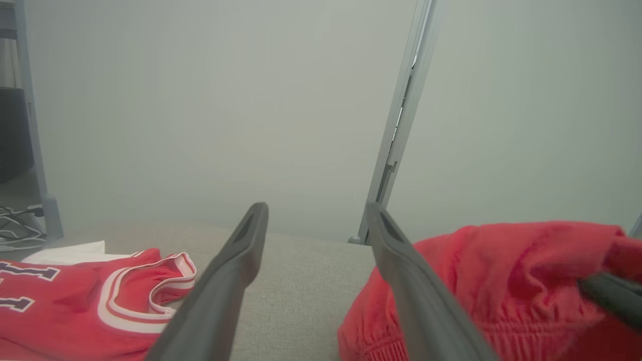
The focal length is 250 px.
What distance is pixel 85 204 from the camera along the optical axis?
668 mm

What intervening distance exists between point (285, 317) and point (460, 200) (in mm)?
685

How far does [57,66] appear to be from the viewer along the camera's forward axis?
1.749ft

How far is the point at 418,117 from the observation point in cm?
68.7

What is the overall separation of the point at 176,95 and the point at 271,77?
0.238m

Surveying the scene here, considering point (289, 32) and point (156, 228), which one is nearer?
point (156, 228)

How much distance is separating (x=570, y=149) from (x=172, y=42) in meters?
1.152

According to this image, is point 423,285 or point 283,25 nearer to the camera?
point 423,285

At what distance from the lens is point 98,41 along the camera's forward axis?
53.0 centimetres

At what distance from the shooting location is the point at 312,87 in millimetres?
639

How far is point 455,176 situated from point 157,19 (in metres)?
0.874

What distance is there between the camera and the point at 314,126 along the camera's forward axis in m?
0.671

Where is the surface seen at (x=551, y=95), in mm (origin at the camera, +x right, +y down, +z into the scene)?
(669, -230, 684)

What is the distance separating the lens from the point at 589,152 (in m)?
0.736

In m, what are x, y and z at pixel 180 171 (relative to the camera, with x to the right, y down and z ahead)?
(-0.377, -0.010, 0.668)

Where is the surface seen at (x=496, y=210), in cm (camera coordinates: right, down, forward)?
(56.7, 11.5, 78.1)

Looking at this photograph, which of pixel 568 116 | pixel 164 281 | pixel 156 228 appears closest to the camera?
pixel 164 281

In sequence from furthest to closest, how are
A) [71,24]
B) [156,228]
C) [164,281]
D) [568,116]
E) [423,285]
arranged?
[568,116] → [71,24] → [156,228] → [164,281] → [423,285]

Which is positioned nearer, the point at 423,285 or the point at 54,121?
the point at 423,285

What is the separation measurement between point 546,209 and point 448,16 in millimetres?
688

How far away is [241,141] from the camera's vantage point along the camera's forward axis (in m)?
0.661

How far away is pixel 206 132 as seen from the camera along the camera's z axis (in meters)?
0.643

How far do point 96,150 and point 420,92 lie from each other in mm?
866
